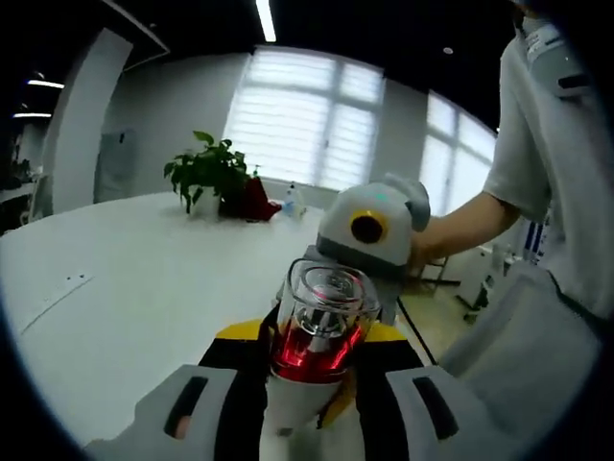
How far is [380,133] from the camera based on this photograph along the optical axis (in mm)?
2207

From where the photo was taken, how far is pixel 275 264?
0.492 meters

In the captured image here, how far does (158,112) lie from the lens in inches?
72.90

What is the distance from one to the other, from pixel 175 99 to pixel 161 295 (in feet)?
9.606

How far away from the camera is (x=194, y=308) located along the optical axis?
257mm

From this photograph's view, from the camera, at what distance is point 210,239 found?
0.544m

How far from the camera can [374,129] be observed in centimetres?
222.1

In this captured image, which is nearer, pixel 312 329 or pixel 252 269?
pixel 312 329

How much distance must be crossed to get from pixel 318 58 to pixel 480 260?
10.994ft

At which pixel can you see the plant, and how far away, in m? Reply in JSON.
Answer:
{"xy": [206, 173], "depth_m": 0.660}

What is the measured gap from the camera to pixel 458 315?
176.9 centimetres

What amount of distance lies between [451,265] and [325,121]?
2.701 meters

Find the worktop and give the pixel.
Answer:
(125,288)

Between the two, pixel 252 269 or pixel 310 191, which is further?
pixel 310 191

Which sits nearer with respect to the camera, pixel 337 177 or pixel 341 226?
pixel 341 226

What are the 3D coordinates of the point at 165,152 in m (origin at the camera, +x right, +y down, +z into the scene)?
(-1.904, -1.023, 2.012)

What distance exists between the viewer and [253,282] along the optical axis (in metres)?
0.384

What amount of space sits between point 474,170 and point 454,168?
504mm

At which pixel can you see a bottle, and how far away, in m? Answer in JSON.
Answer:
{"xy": [319, 331], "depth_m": 0.074}

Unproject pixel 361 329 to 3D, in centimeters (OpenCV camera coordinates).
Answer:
(2.1, 4.2, 7.8)
